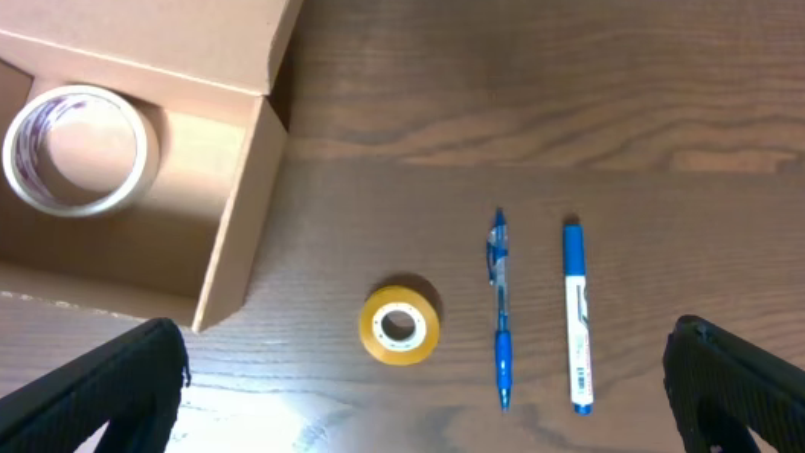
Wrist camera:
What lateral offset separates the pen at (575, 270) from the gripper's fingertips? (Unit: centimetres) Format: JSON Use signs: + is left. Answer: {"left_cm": -11.5}
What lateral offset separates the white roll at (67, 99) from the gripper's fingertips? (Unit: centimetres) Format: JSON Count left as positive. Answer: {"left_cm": 24.6}
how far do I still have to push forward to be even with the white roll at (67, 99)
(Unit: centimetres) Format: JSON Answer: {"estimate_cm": 25.6}
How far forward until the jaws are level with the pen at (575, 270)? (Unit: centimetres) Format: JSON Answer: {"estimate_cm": 24.0}
